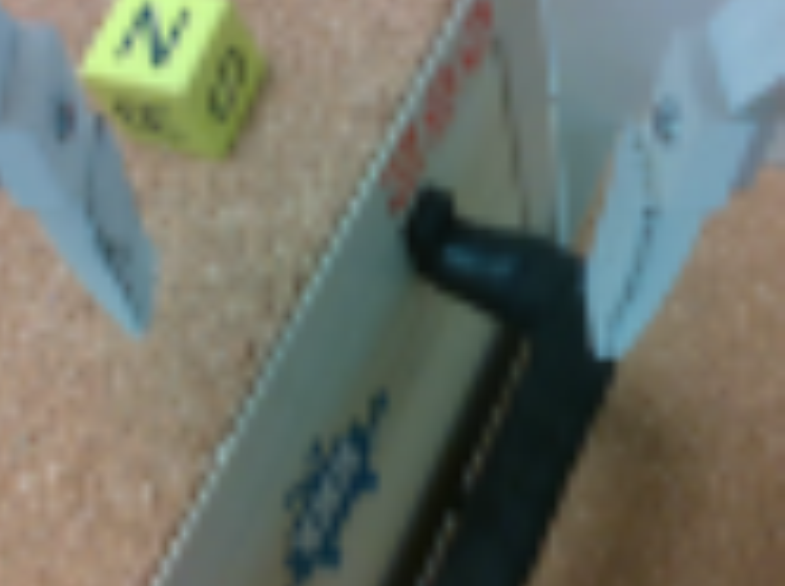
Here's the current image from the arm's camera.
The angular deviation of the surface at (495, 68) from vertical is 2°.
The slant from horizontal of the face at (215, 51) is 86°.
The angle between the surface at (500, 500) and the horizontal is 2°.
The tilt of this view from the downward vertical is 27°.
